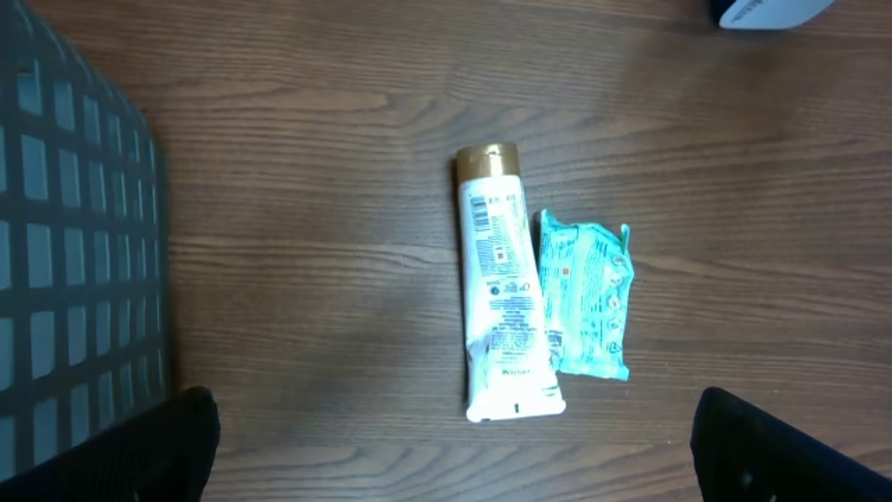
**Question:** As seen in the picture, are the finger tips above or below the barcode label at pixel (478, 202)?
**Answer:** The finger tips appear below the barcode label at pixel (478, 202) in the picture.

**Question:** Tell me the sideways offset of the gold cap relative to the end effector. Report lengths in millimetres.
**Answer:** Lining my fingers up with the gold cap takes a sideways move of 27 millimeters to the right.

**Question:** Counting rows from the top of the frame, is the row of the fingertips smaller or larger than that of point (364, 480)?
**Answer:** The row number is smaller for the fingertips.

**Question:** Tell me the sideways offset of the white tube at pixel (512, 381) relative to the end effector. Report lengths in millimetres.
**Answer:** Lining my fingers up with the white tube takes a sideways move of 49 millimeters to the right.

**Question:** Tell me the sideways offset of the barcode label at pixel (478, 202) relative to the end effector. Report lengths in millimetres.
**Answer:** Lining my fingers up with the barcode label at pixel (478, 202) takes a sideways move of 23 millimeters to the right.

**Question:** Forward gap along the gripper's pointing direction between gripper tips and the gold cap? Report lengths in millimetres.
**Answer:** In the gripper's forward direction, the gap from the tips to the gold cap measures 257 millimeters.

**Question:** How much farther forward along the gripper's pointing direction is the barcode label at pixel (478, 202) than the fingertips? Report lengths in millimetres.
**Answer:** The forward offset of the barcode label at pixel (478, 202) from the gripper's fingertips along the gripper's axis is 243 millimeters.

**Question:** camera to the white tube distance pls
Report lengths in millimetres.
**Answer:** The white tube lies at roughly 339 millimeters from the camera.

